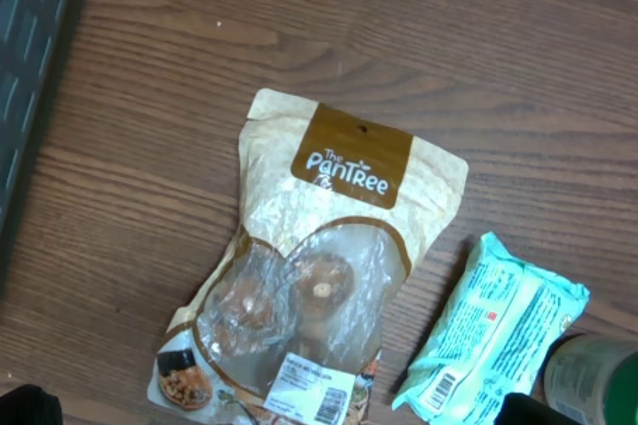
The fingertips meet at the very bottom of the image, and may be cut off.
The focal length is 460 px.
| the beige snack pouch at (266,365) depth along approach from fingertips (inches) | 5.9 |
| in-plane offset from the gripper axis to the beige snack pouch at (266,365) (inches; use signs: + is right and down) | (-0.1, 4.5) |
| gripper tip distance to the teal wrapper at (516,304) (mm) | 241 |
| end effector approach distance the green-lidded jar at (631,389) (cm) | 10.6 |
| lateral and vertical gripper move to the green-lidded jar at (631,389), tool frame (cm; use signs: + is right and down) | (18.3, 9.2) |
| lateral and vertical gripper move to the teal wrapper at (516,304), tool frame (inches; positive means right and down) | (6.0, 3.2) |
